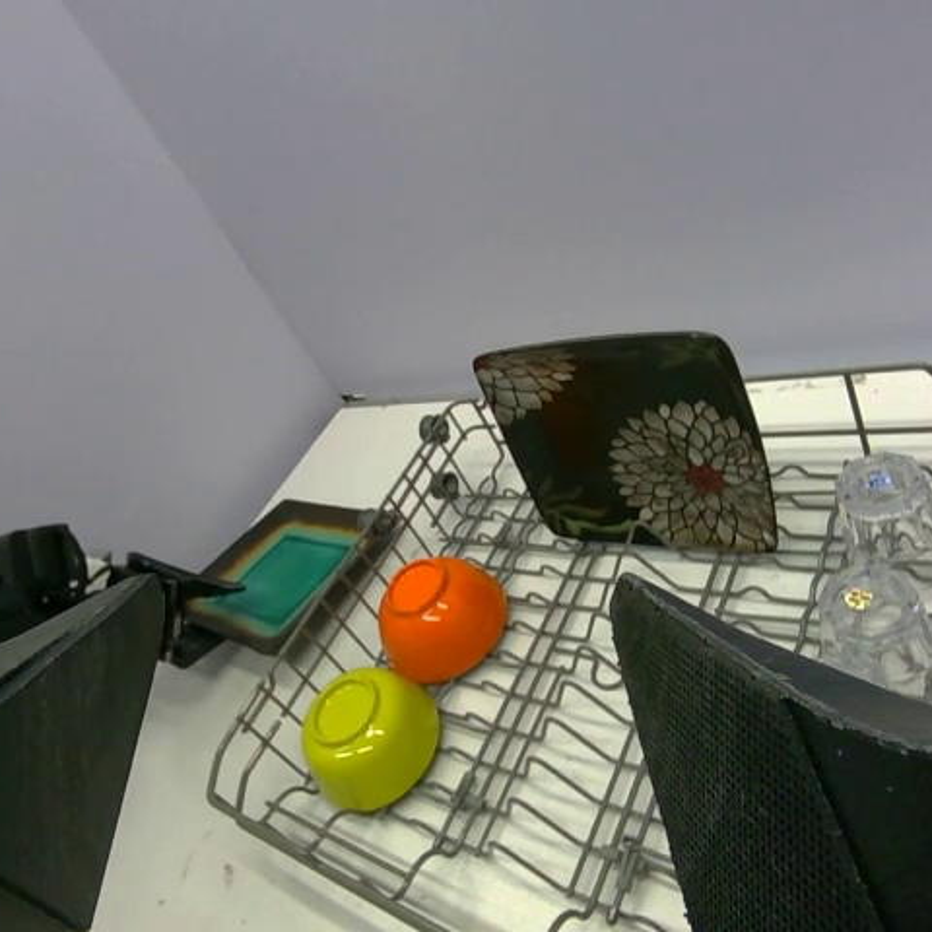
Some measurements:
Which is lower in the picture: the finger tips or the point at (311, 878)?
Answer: The point at (311, 878).
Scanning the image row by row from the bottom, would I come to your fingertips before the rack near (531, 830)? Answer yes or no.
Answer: No.
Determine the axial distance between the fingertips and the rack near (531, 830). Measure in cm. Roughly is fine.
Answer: 6
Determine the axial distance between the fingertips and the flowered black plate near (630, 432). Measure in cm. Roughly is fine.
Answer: 30
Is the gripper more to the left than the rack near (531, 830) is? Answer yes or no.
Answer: Yes.
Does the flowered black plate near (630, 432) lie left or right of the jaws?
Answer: right
